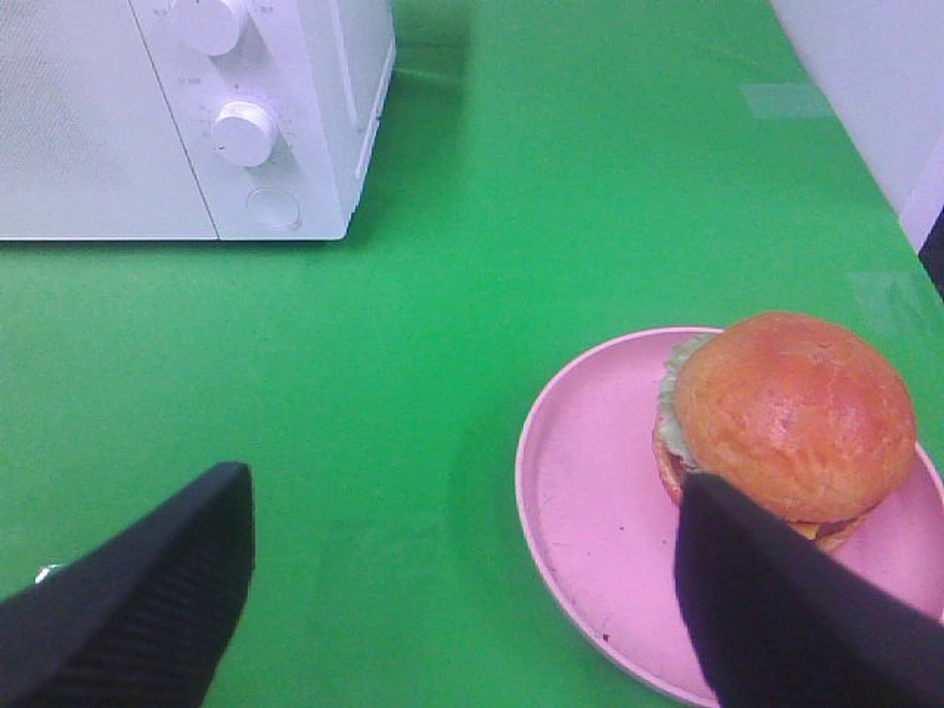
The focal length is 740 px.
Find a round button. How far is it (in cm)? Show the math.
Pixel: (211, 25)
Edges: (173, 28), (244, 28)
Size in pixels = 244 - 173 = 71 px
Actual size ≈ 3.8 cm
Distance from the camera = focal length * actual size / size in pixels = 740 * 3.8 / 71 = 39.6 cm
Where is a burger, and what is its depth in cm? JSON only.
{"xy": [782, 404], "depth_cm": 31.7}
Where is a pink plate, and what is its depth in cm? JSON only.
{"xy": [598, 512], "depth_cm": 39.0}
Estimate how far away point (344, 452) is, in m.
0.426
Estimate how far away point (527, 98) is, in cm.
66.5
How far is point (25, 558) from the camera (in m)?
0.393
